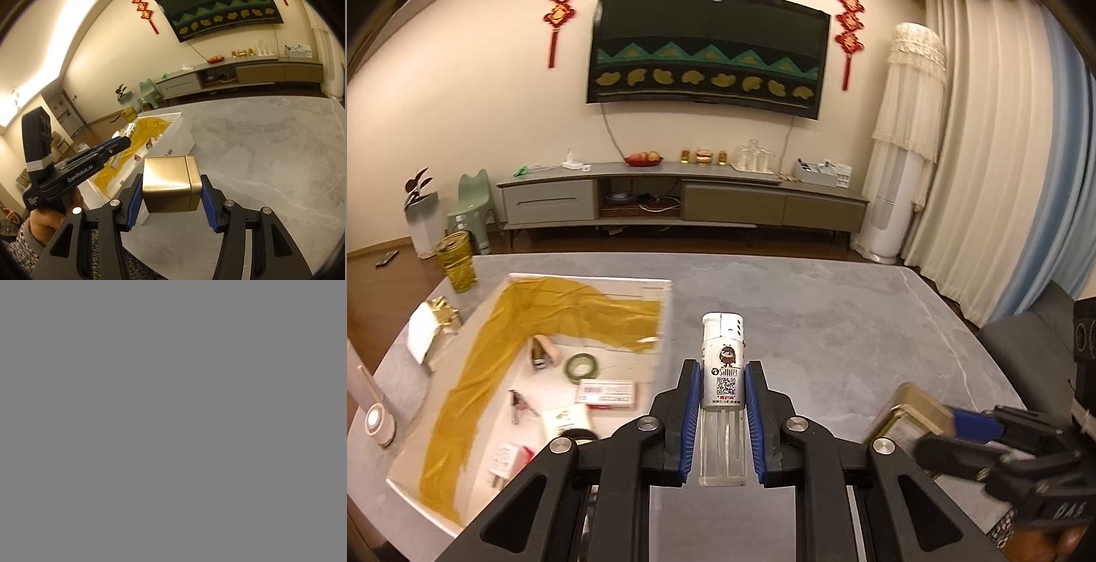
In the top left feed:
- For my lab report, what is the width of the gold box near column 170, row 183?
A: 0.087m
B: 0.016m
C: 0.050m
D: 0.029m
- C
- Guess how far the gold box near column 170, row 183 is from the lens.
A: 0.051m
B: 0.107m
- B
